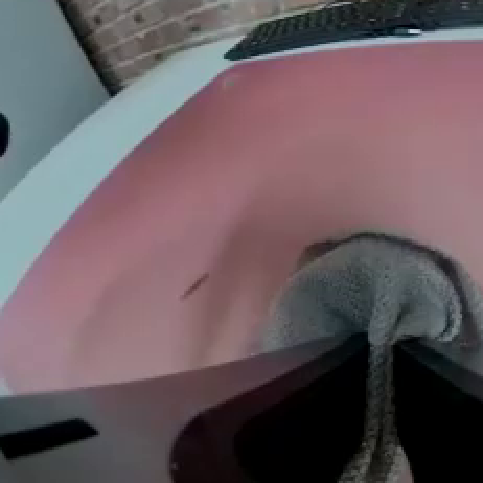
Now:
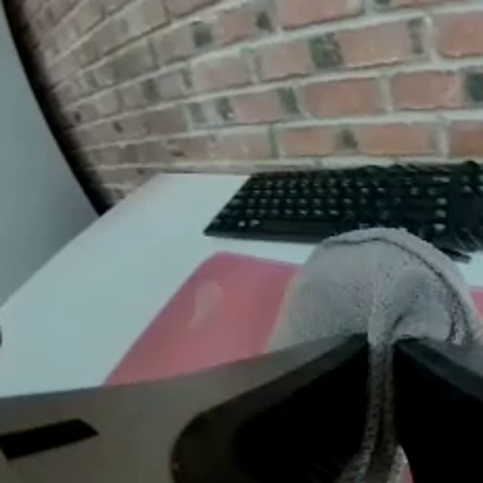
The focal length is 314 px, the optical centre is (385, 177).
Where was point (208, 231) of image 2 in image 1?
[228, 53]
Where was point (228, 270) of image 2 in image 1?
[246, 66]
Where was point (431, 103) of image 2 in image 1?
out of view
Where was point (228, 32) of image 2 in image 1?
out of view
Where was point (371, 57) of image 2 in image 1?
out of view
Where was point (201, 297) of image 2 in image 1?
[226, 81]
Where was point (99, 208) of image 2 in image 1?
hidden
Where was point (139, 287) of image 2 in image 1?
[173, 94]
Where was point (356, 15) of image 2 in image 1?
out of view
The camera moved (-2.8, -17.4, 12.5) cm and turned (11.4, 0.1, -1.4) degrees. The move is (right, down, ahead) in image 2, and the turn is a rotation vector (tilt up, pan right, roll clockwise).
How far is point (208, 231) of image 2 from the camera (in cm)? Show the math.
In image 1: (228, 53)
Lens distortion: too large to triangulate
Estimated depth ~ 35.2 cm
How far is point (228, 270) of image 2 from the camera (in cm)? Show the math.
In image 1: (246, 66)
Lens distortion: too large to triangulate
Estimated depth ~ 30.5 cm
